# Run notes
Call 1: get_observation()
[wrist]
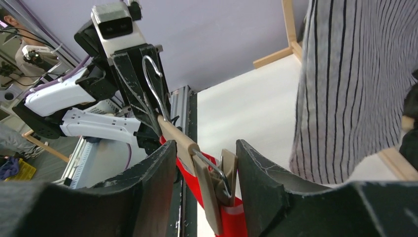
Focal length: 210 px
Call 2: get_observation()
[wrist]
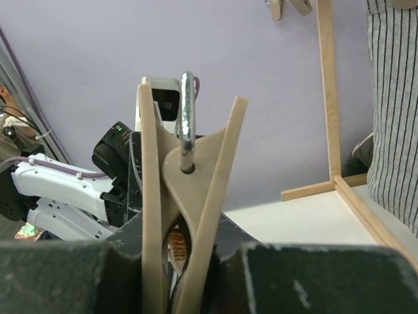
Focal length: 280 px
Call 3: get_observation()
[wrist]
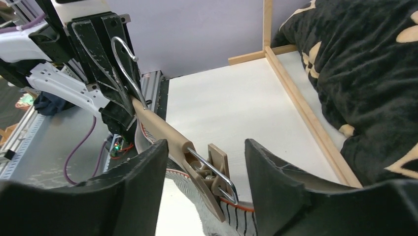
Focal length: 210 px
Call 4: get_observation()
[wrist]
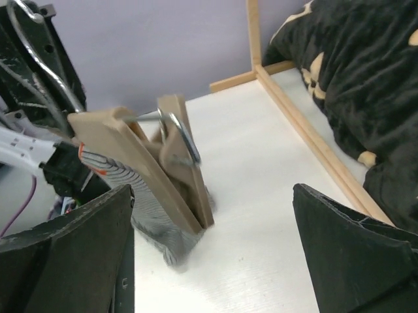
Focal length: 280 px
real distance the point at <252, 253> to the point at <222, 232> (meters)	0.07
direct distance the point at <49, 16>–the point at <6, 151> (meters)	0.33
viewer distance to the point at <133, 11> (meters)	0.66
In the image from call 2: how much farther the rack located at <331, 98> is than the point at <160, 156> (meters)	0.54
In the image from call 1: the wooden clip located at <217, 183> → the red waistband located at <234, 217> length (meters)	0.02
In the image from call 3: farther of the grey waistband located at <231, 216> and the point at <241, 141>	point at <241, 141>
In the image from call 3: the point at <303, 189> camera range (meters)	0.06
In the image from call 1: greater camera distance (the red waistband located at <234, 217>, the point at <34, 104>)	point at <34, 104>
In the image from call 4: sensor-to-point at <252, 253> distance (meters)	0.47
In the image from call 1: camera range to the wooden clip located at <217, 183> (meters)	0.14
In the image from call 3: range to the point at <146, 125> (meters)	0.22
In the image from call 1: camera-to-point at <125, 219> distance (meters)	0.06
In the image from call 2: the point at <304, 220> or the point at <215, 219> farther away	point at <304, 220>
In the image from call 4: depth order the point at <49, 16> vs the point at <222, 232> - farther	point at <222, 232>
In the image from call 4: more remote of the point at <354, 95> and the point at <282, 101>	point at <282, 101>
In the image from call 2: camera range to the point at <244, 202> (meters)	0.84
